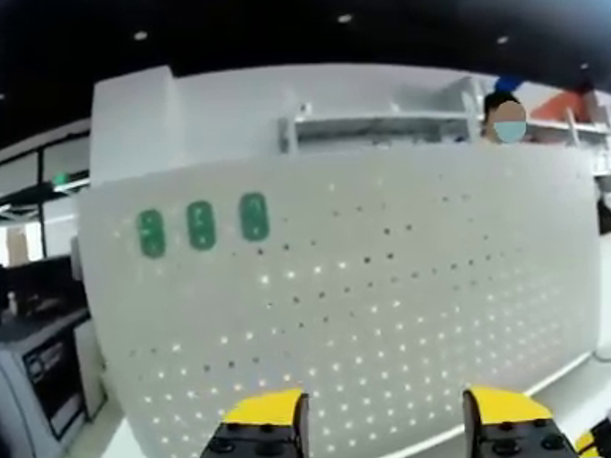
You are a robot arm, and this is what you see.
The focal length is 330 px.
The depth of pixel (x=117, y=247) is 29.2 centimeters.
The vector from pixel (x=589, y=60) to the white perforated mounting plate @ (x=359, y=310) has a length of 441.1 centimeters.
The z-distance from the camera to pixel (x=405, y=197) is 33.9 centimeters.
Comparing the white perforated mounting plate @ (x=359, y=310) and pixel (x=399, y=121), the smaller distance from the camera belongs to the white perforated mounting plate @ (x=359, y=310).
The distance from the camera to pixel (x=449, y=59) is 280.0 centimeters.
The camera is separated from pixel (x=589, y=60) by 250.2 centimeters.
